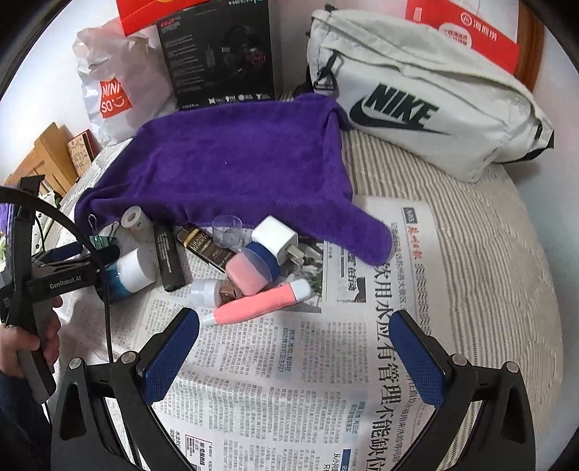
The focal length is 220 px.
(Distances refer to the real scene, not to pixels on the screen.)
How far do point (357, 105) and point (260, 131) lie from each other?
0.474 ft

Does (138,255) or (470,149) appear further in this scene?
(470,149)

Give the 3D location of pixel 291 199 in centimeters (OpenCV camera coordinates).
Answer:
(-0.2, -3.8, 17.8)

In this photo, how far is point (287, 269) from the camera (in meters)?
0.188

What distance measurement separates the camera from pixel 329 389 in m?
0.127

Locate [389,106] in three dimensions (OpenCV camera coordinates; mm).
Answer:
(122, -178, 224)

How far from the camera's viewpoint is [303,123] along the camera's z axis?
284 mm

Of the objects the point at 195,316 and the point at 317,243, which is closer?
the point at 195,316

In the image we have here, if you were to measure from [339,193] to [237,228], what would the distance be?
3.90 inches

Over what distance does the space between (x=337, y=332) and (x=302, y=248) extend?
79 mm

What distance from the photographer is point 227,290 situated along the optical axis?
16.2cm

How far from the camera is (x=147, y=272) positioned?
16.8cm

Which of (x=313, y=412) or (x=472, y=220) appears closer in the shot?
(x=313, y=412)

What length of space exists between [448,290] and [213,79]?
0.481m

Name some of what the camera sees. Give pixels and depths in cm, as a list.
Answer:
- grey bag [416, 90]: 19.0 cm

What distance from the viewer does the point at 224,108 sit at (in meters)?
0.291

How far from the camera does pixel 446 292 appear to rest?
0.164 metres

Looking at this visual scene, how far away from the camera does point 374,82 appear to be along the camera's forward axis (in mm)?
211
